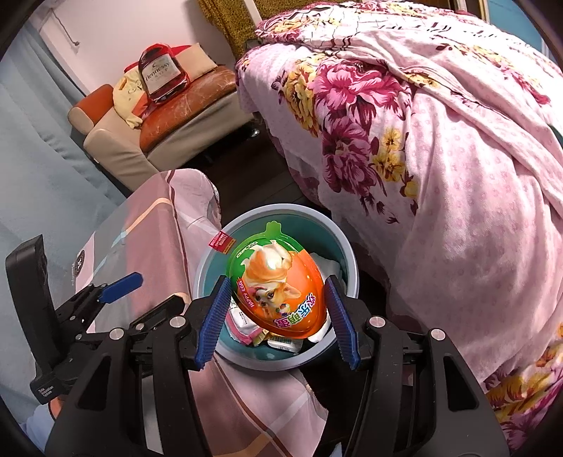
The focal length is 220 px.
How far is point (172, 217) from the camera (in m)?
0.358
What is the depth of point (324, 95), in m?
0.246
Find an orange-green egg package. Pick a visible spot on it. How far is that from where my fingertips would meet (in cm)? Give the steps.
Where the fingertips would meet: at (279, 286), depth: about 12.9 cm
Orange-green egg package: at (276, 281), depth: about 10.7 cm
Forward = object depth - fingertip depth = 10.7 - 12.9 = -2.2 cm
Right of the fingertips: about -0.2 cm
Down from the fingertips: about -0.9 cm
Total distance = sqrt(forward^2 + right^2 + down^2) = sqrt((-2.2)^2 + (-0.2)^2 + (-0.9)^2) = 2.4 cm
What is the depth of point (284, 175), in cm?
104.3
